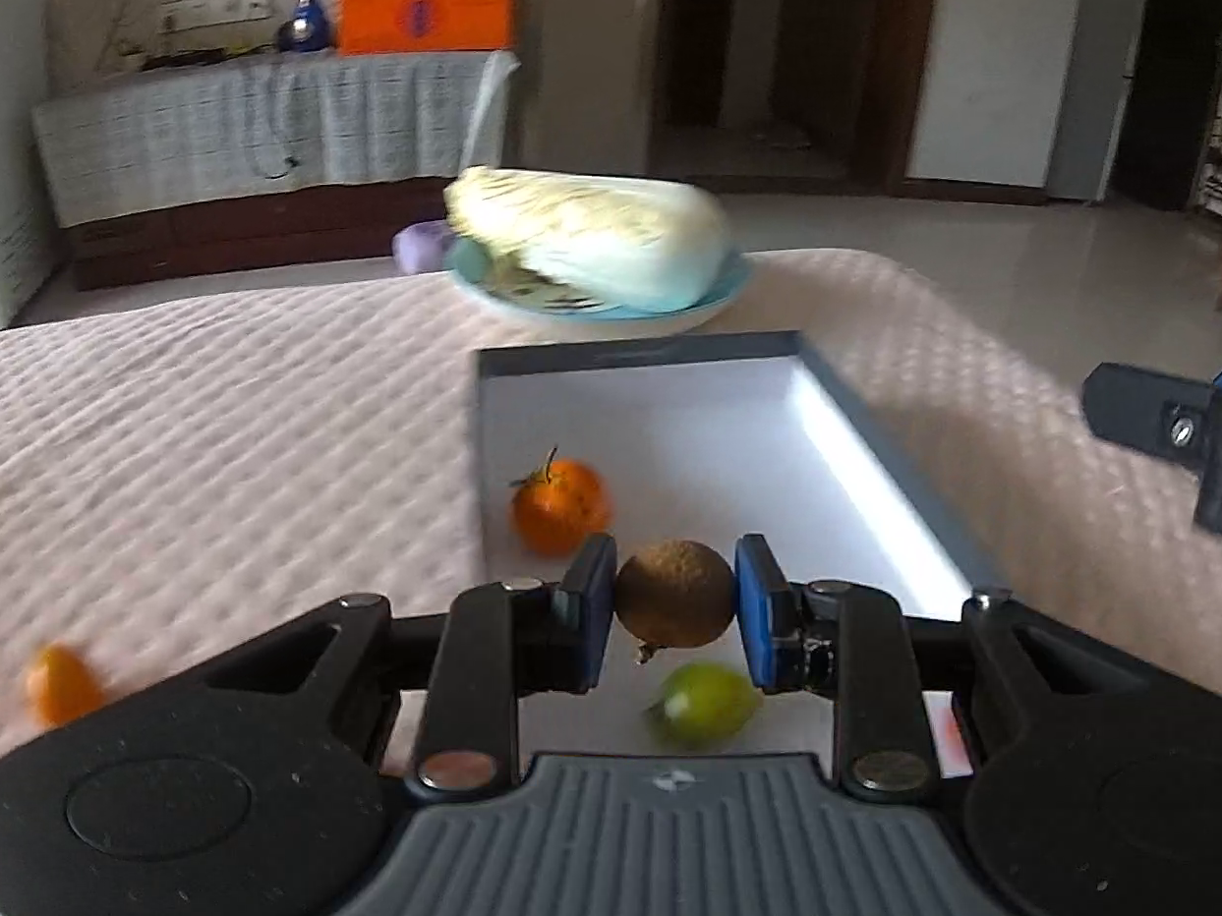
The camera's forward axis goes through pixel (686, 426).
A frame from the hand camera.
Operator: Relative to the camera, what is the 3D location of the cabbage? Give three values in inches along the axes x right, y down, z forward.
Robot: -0.8, -3.3, 17.7
